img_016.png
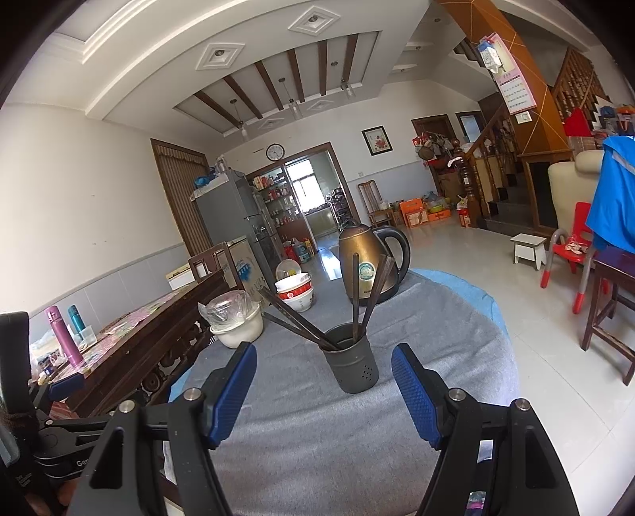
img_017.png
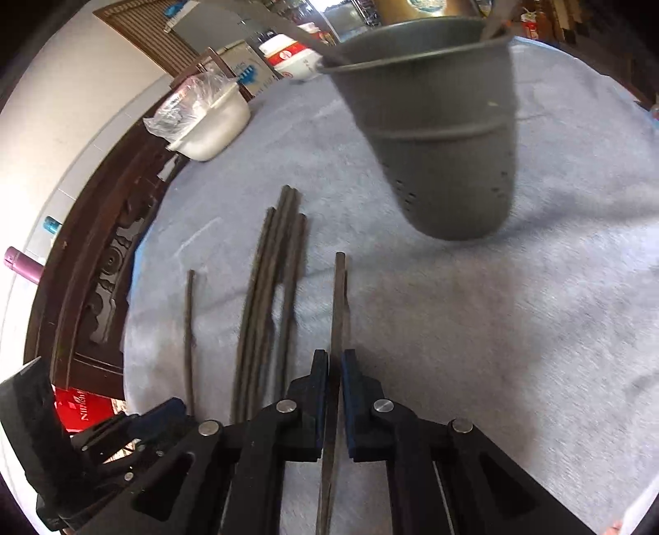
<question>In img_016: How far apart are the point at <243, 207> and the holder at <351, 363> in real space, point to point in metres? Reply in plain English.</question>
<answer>I get 2.948m.</answer>
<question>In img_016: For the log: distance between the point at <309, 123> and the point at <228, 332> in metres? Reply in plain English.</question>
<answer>Around 4.718m, point to point.</answer>
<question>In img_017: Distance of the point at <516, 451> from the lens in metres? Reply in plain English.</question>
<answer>Depth: 0.070m.</answer>
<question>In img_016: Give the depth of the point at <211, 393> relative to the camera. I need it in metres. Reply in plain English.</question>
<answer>0.075m, roughly.</answer>
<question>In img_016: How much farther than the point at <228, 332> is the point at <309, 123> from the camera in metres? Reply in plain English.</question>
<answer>by 3.429m</answer>
